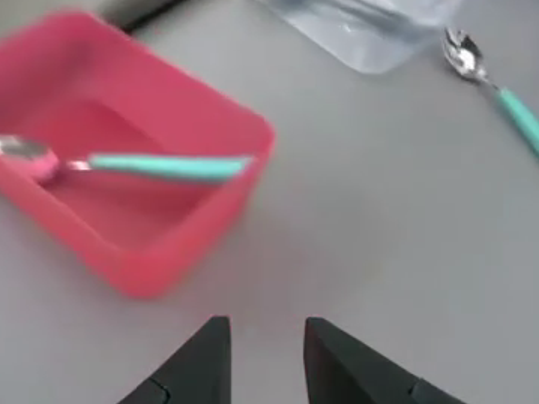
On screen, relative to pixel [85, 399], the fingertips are higher.
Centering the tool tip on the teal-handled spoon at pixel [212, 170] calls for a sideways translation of 0.019 m to the left.
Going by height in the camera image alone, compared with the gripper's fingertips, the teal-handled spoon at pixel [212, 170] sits higher.
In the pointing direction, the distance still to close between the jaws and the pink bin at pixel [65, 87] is 0.290 m.
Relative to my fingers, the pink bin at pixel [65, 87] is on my left.
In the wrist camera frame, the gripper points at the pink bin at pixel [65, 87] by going up.
